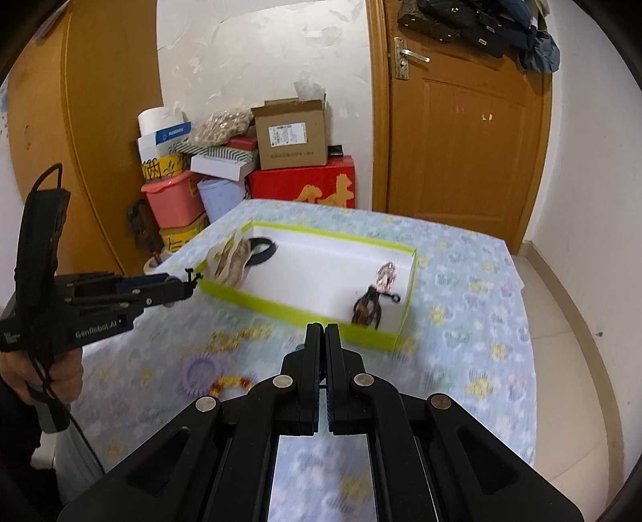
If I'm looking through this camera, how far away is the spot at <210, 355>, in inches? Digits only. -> 9.8
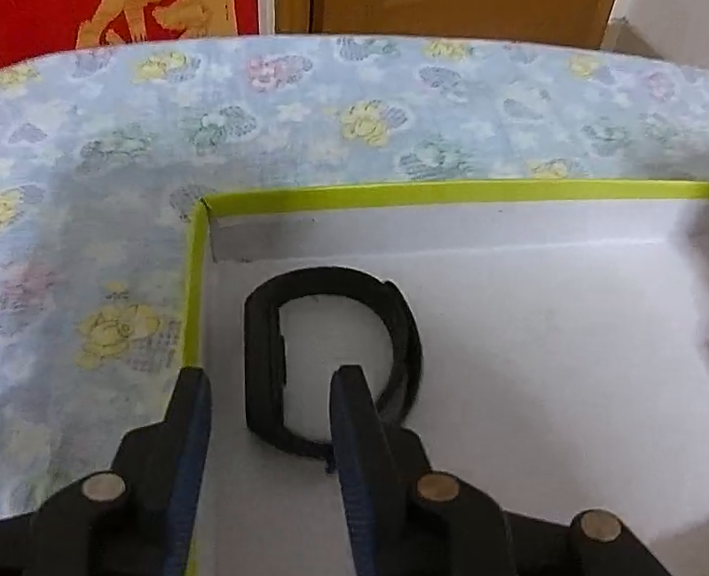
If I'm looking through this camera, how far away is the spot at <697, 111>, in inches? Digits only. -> 11.7
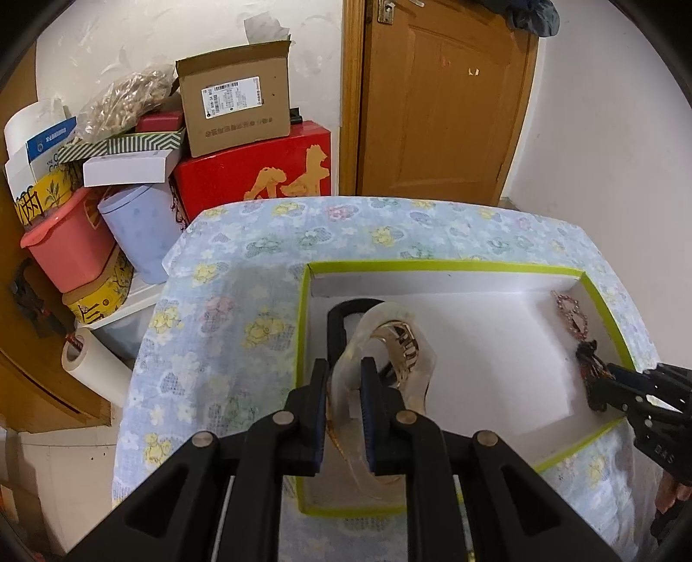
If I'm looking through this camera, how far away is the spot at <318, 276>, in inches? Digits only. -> 7.3
